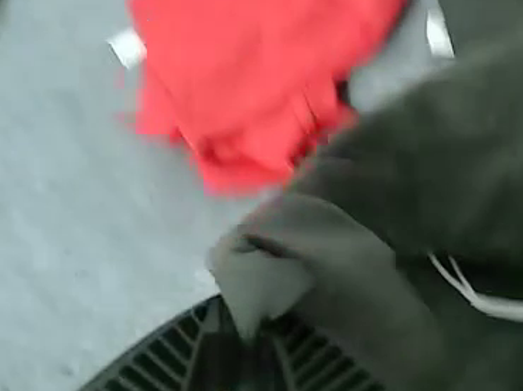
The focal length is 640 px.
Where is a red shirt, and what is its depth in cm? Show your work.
Location: (253, 33)
Edge pixels: (135, 29), (379, 48)
Size in the image = sqrt((379 - 135)^2 + (48 - 29)^2) = 245 px
Real size ≈ 13.6 cm
Depth = focal length * real size / size in the image = 640 * 13.6 / 245 = 35.5 cm
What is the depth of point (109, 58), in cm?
40.8
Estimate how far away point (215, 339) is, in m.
0.116
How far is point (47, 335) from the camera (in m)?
0.378
